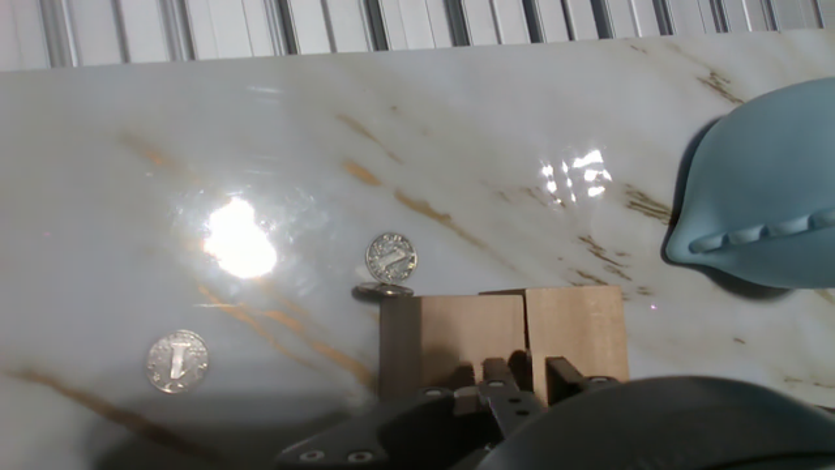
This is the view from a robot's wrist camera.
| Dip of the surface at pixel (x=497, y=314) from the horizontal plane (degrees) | 2 deg |
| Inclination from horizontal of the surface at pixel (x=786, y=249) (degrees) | 80 deg |
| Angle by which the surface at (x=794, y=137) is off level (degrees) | 73 deg |
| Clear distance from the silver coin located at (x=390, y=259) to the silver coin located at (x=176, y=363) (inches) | 3.0 inches |
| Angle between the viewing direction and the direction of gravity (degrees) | 21 deg |
